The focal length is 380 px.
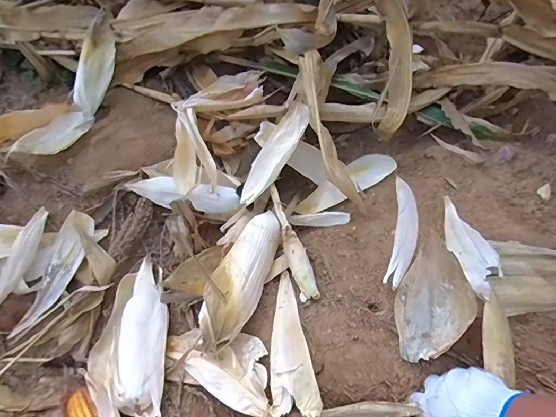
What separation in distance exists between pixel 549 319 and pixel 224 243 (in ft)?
1.630

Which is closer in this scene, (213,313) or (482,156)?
(213,313)

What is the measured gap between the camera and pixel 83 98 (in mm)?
869

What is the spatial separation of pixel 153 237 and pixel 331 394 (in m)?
0.446

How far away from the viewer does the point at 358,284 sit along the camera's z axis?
590 mm

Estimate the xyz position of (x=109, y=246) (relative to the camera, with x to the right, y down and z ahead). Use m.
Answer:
(-0.310, 0.071, 0.697)

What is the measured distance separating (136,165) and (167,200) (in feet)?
0.489

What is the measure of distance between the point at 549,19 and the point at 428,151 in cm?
28.6

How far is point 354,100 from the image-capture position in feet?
2.731

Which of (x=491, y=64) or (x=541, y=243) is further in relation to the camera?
(x=491, y=64)

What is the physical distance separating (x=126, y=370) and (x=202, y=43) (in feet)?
2.347

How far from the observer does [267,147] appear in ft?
2.440

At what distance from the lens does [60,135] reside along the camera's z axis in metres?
0.783

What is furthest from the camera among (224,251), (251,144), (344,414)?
(251,144)

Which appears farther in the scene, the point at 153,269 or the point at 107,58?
the point at 107,58

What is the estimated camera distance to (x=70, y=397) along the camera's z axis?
21.12 inches

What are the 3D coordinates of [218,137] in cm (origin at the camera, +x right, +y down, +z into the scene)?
(-12.5, -15.0, 79.5)

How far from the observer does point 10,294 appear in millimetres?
646

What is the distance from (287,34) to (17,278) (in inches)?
25.49

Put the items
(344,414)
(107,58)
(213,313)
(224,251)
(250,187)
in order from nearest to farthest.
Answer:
(344,414)
(213,313)
(224,251)
(250,187)
(107,58)

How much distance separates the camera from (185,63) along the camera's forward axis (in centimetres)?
99.4

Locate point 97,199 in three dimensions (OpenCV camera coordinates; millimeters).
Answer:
(-361, -18, 760)

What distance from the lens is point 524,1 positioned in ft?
2.133
